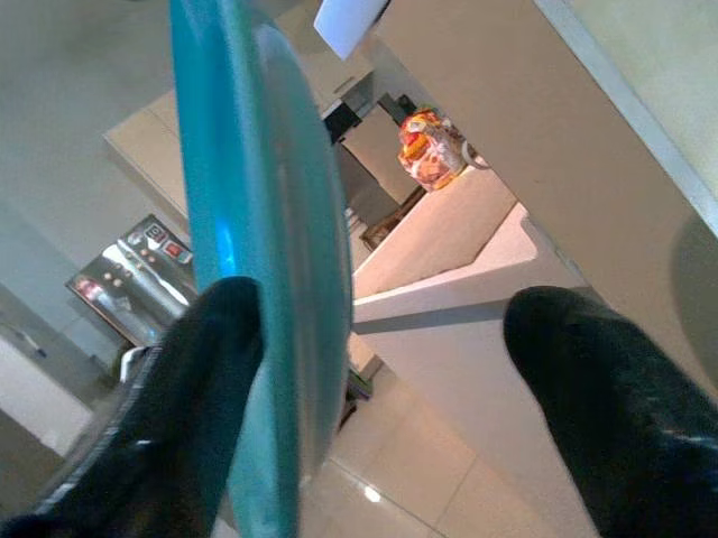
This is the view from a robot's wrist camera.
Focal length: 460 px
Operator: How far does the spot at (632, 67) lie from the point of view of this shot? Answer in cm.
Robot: I'd estimate 25 cm.
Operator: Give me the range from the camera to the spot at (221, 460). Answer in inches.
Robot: Approximately 3 in.
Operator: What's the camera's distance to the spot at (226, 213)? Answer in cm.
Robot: The spot at (226, 213) sits about 23 cm away.
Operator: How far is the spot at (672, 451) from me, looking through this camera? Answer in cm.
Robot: 6 cm or so.
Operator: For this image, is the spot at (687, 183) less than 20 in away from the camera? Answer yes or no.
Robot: yes
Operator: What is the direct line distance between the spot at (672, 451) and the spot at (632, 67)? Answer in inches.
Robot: 10 in
